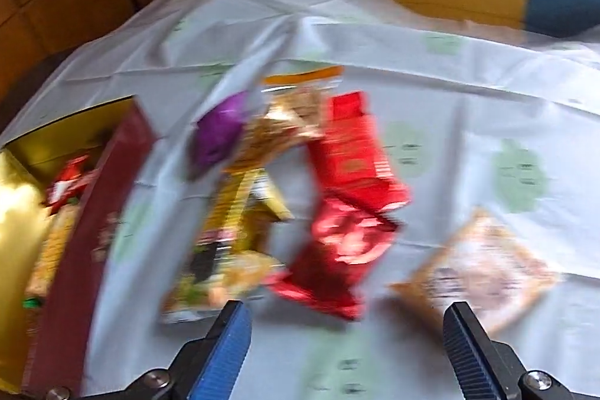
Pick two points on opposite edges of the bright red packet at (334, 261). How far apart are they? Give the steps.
Real size ≈ 6.7 cm
Opposite edges: (310, 306), (364, 208)
Size in pixels = √((364 - 310)² + (306 - 208)²) = 112 px
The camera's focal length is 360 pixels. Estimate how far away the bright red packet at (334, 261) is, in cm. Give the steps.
Distance = focal length · real size / size in pixels = 360 · 6.7 / 112 = 21.5 cm
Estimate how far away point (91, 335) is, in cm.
21.0
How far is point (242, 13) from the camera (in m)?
0.453
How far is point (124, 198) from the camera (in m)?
0.261
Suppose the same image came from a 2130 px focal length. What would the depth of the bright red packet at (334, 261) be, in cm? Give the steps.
Distance = focal length · real size / size in pixels = 2130 · 6.7 / 112 = 127.4 cm
